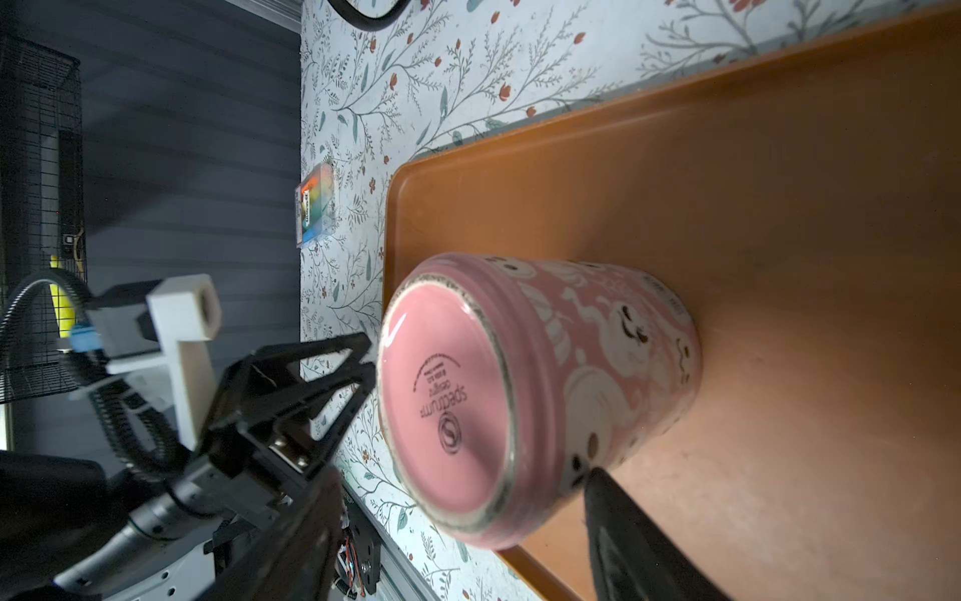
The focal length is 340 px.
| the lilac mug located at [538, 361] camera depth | 3.2 in |
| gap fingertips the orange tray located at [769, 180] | 6.2 in |
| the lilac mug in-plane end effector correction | Right by 0.7 in, up by 1.5 in |
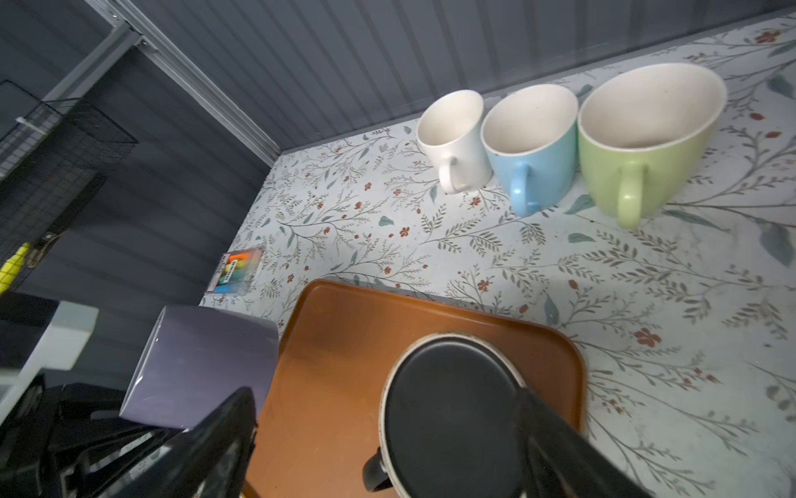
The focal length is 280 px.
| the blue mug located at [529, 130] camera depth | 12.0 in |
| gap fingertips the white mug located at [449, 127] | 13.4 in |
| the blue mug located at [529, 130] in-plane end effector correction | Right by 6.4 in, up by 2.1 in |
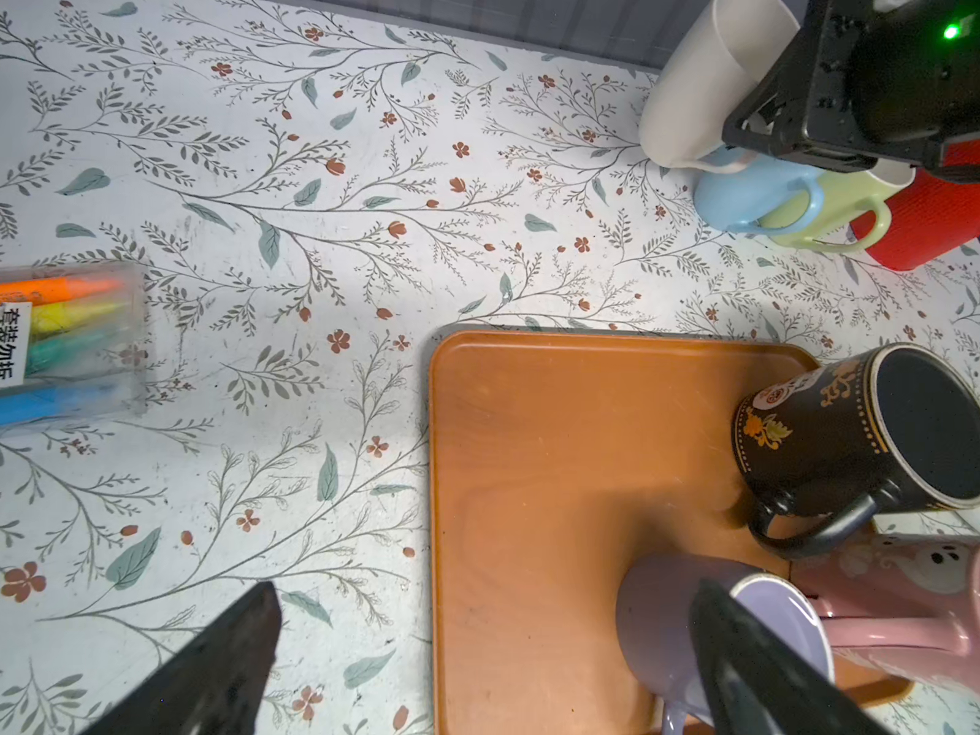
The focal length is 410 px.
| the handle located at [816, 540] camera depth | 10.5 in |
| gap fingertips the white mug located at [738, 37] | 16.6 in |
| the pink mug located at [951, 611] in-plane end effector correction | Right by 10.6 in, down by 5.3 in |
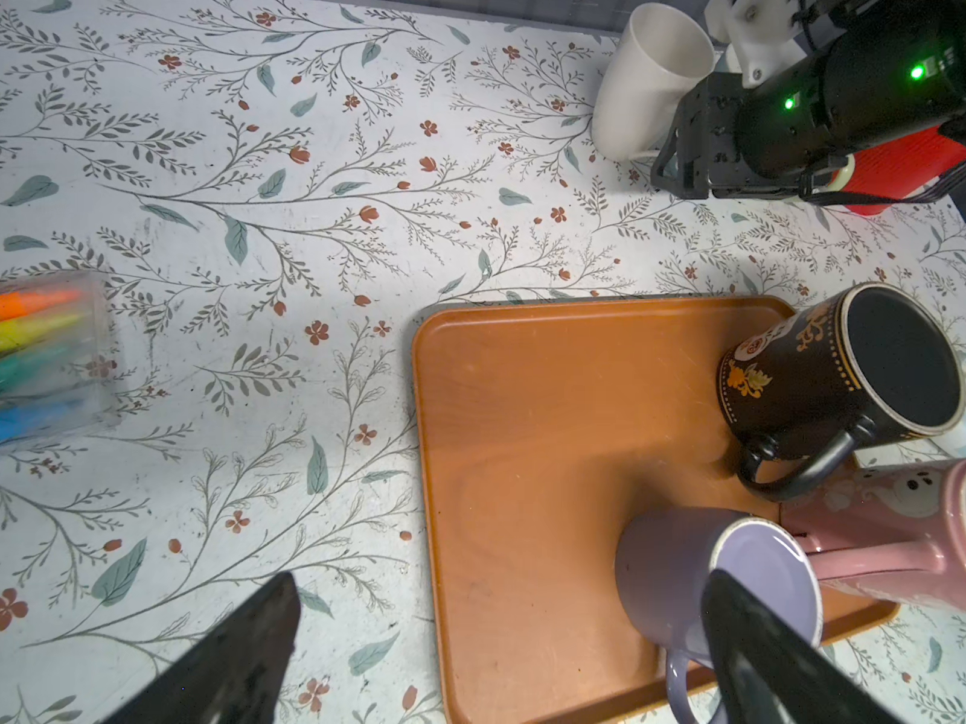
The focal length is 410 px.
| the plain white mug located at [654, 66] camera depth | 12.9 in |
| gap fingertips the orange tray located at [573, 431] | 9.1 in |
